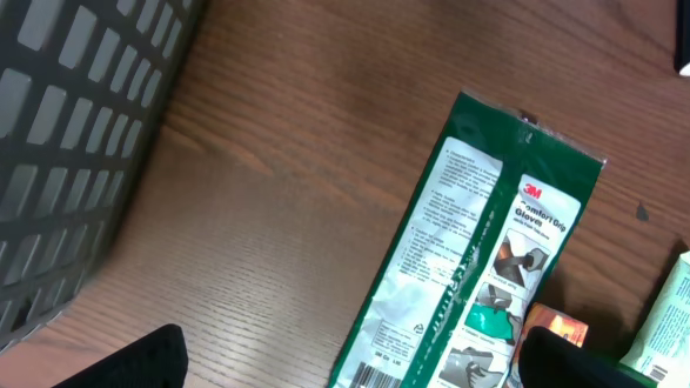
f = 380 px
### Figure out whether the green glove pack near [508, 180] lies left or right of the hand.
right

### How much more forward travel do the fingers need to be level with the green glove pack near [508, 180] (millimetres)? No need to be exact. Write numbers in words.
two hundred twenty-one millimetres

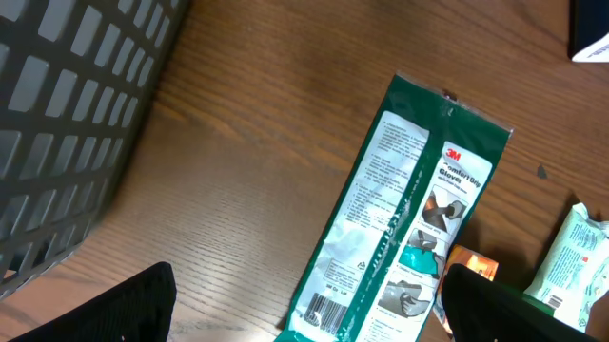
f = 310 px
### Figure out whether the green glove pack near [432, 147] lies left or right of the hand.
right

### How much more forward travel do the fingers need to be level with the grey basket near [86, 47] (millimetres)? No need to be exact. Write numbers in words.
one hundred ten millimetres

